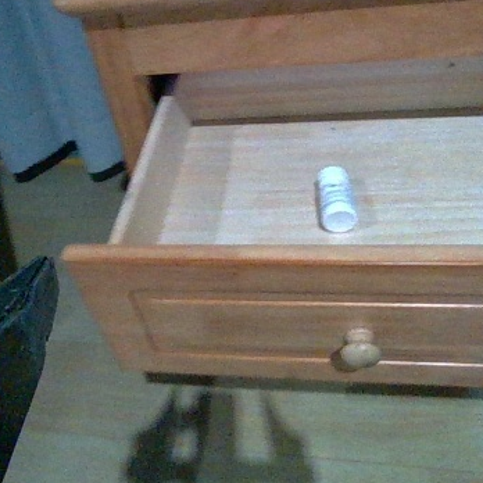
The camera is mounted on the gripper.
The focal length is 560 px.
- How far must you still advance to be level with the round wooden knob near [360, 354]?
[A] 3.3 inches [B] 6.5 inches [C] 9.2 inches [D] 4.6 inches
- [B]
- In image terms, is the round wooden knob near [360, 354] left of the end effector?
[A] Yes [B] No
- [B]
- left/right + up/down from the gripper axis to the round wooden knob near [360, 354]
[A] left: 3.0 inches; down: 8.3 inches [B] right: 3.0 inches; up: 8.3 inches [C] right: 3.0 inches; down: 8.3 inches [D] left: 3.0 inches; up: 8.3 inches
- [C]
